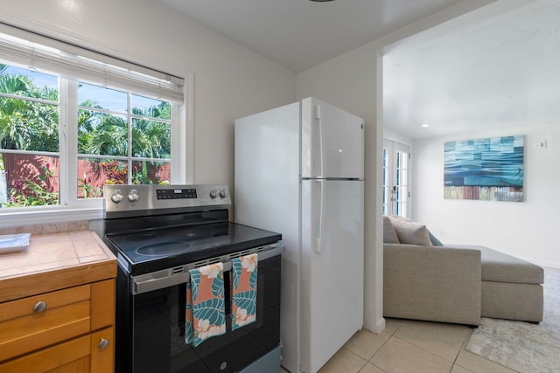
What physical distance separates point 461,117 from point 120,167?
4.55m

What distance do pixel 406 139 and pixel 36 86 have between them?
5749 mm

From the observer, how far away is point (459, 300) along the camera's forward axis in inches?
82.9

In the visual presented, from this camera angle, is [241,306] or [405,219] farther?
[405,219]

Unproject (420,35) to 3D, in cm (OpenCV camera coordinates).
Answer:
(100, -108, 181)

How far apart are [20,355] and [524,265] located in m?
3.27

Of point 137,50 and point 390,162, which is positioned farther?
point 390,162

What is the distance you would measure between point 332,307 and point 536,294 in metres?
1.92

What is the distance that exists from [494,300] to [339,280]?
5.37ft

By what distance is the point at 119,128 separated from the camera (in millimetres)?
1646

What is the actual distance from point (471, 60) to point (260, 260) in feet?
8.09

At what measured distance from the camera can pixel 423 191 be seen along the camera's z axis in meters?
5.54

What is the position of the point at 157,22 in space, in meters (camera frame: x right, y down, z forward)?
(-0.79, -1.06, 1.63)

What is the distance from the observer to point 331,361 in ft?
5.61

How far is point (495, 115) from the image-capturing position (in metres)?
3.80

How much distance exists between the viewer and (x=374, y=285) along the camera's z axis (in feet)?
6.63

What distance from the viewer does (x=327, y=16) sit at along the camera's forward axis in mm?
1737

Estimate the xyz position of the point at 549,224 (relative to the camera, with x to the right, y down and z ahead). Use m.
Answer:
(4.29, 0.60, 4.03)

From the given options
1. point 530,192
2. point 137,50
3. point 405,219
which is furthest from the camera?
point 530,192

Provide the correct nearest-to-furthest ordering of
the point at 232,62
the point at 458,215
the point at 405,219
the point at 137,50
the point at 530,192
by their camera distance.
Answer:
the point at 137,50
the point at 232,62
the point at 405,219
the point at 530,192
the point at 458,215

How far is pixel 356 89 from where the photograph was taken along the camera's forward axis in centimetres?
214

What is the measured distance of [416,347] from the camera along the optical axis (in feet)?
6.06

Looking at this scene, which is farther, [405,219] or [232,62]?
[405,219]
